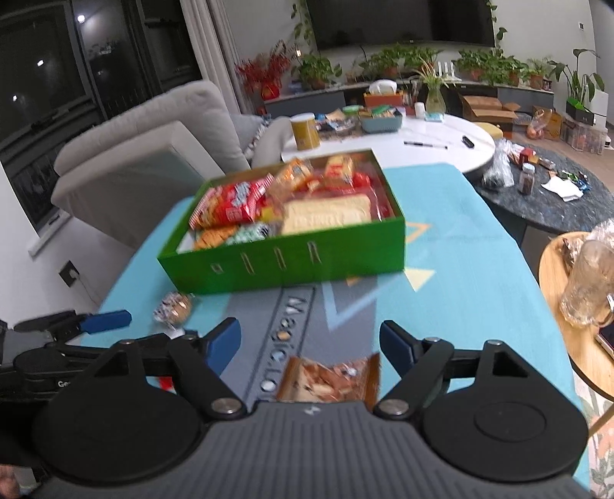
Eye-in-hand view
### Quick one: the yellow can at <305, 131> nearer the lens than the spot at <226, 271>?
No

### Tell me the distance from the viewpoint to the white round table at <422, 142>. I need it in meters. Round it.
0.81

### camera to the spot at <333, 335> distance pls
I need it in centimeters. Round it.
26

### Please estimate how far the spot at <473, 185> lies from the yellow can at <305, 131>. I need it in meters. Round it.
0.56

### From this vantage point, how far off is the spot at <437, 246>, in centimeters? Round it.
31

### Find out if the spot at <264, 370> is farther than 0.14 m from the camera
Yes

